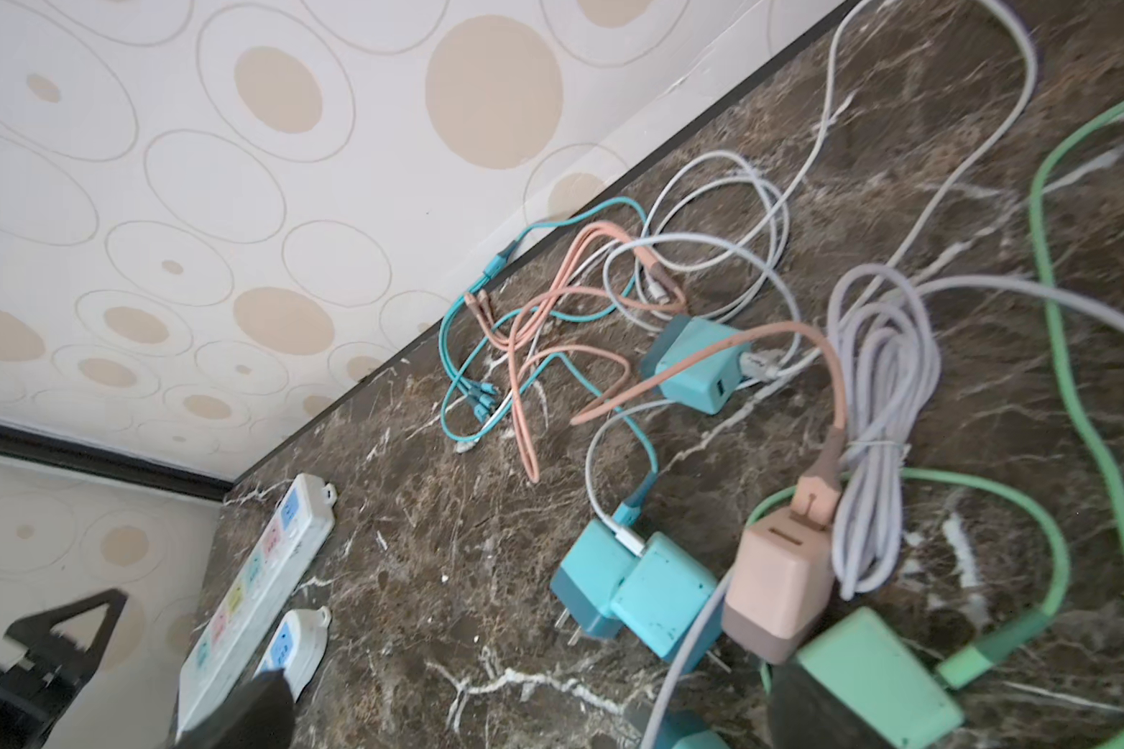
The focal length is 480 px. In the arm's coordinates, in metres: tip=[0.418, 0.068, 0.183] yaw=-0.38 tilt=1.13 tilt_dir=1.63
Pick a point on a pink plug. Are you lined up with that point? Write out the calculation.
Pink plug: pixel (778, 580)
Where the gripper would land, going straight down: (791, 690)
Gap right in the image ~ 0.018 m (as if seen from straight overhead; perspective puts the point's pixel left of the landing spot)
Gap up in the image ~ 0.034 m
Image right, in the arm's axes = (cos(yaw), sin(yaw)) = (cos(-0.38), sin(-0.38)) = (0.929, -0.371)
Image up, in the arm's axes = (-sin(yaw), cos(yaw)) = (0.371, 0.929)
Move = gap right * image right + gap up * image up = 0.018 * (0.929, -0.371) + 0.034 * (0.371, 0.929) = (0.029, 0.025) m
Target = tip + move = (0.418, 0.068) + (0.029, 0.025) = (0.447, 0.093) m
Length of the move = sqrt(0.029**2 + 0.025**2) = 0.038 m
Lined up (within 0.02 m)? 0.038 >= 0.02, so no
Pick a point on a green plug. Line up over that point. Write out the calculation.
Green plug: pixel (875, 681)
Where the gripper would land, going straight down: (791, 690)
Gap right in the image ~ 0.037 m
Gap up in the image ~ 0.003 m
Image right, in the arm's axes = (cos(yaw), sin(yaw)) = (cos(-0.38), sin(-0.38)) = (0.929, -0.371)
Image up, in the arm's axes = (-sin(yaw), cos(yaw)) = (0.371, 0.929)
Move = gap right * image right + gap up * image up = 0.037 * (0.929, -0.371) + 0.003 * (0.371, 0.929) = (0.035, -0.011) m
Target = tip + move = (0.418, 0.068) + (0.035, -0.011) = (0.453, 0.057) m
Length of the move = sqrt(0.035**2 + (-0.011)**2) = 0.037 m
Already lined up (within 0.02 m)? 0.037 >= 0.02, so no
